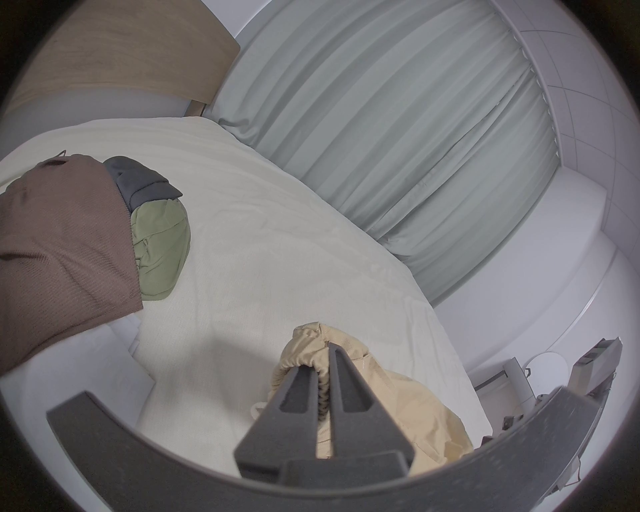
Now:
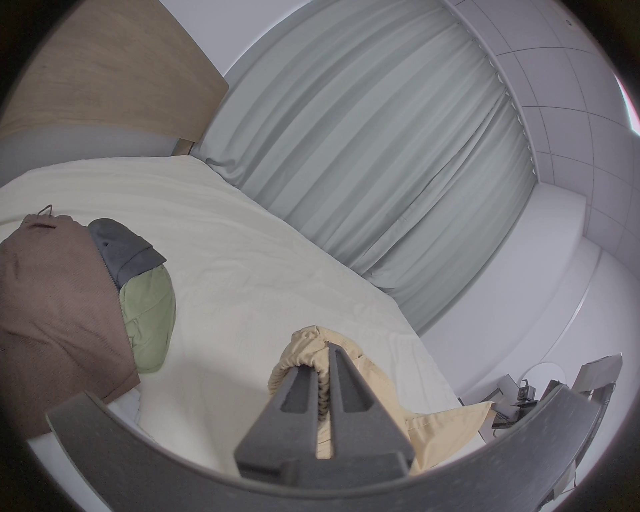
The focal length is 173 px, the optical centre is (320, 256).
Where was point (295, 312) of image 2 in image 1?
[313, 259]
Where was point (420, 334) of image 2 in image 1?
[433, 305]
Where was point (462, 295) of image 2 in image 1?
[477, 270]
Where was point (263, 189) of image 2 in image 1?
[278, 148]
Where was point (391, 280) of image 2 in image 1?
[407, 247]
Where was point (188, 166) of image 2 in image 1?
[202, 125]
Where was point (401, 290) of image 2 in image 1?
[417, 258]
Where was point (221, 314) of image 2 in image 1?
[238, 250]
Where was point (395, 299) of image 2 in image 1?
[410, 268]
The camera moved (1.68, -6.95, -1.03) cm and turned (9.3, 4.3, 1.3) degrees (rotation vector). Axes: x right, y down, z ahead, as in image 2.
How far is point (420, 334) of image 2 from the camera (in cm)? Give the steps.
Match in image 1: (433, 305)
Lens distortion: too large to triangulate
Depth by eye ≈ 178.1 cm
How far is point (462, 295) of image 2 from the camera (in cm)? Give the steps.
Match in image 1: (477, 270)
Lens distortion: too large to triangulate
Depth by eye ≈ 160.9 cm
